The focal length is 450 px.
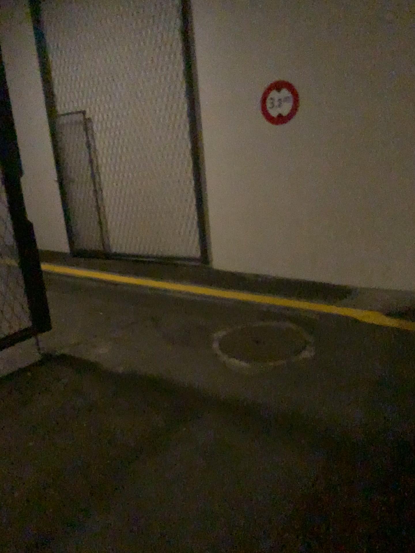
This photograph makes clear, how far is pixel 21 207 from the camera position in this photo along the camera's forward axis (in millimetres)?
3275

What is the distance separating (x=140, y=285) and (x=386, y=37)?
127 inches

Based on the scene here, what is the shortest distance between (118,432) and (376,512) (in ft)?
4.29

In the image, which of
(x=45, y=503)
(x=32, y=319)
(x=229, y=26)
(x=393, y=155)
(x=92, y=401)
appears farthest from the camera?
(x=229, y=26)

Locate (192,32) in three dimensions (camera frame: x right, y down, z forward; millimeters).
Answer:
(-146, -2457, 4676)

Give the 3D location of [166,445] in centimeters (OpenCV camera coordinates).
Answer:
(-20, 89, 230)

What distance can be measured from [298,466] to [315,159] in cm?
302

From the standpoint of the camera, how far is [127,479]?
2080 mm

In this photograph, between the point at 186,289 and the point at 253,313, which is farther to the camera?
the point at 186,289

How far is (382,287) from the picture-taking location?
4230 millimetres

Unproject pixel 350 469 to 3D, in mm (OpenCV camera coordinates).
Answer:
(653, 903, 2061)

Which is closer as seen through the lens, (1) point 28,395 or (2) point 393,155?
(1) point 28,395

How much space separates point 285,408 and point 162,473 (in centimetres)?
81

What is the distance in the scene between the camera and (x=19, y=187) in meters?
3.22

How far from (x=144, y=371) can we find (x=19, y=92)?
6.94 ft

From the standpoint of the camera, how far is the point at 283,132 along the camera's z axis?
14.5ft

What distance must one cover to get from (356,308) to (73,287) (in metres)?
2.97

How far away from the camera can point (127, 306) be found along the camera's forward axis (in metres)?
4.32

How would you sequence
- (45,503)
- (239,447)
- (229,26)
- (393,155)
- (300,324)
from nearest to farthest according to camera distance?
(45,503), (239,447), (300,324), (393,155), (229,26)

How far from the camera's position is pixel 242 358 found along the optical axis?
3.18m

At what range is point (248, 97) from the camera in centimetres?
452

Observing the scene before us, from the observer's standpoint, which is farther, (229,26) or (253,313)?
(229,26)

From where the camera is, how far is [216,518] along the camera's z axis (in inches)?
72.3
